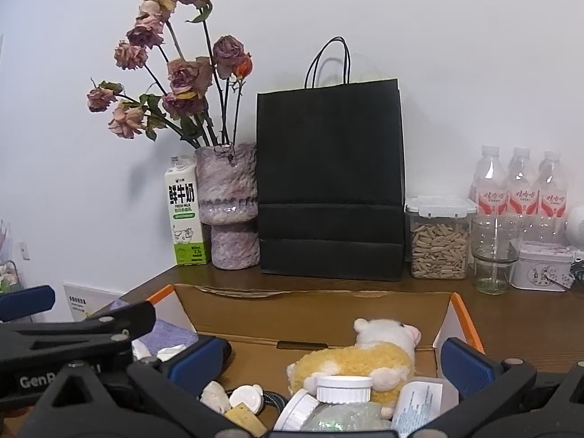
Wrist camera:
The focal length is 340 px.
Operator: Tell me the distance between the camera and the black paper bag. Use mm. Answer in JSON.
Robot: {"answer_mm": 544}
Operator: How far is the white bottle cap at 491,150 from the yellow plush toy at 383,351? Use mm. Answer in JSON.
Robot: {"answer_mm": 445}
